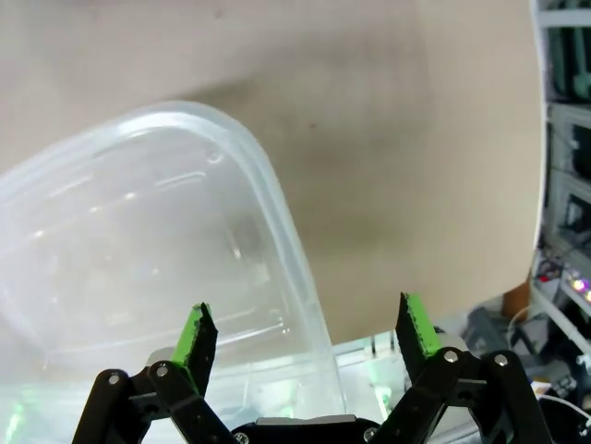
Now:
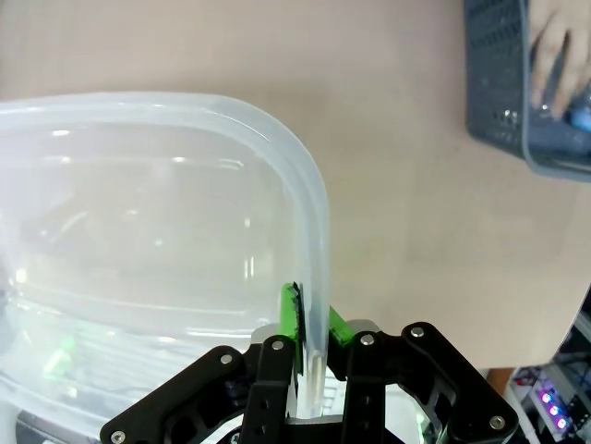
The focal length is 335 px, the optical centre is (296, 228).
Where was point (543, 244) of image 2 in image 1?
[373, 77]
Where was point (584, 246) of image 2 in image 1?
[488, 55]
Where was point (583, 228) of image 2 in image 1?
[464, 21]
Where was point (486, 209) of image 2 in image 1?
[185, 70]
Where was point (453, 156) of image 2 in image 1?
[85, 30]
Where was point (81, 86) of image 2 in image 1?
out of view
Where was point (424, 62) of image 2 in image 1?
out of view
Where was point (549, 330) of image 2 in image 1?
[496, 235]
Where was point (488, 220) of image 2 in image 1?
[200, 86]
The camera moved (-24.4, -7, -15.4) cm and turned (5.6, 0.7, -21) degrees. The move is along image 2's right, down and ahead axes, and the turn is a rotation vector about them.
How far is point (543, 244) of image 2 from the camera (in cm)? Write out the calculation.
Same point in image 1: (373, 77)
Lens distortion: too large to triangulate
Depth by eye ≈ 34.3 cm
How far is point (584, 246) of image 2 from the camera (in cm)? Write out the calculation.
Same point in image 1: (488, 55)
Lens distortion: too large to triangulate
Depth by eye ≈ 34.1 cm
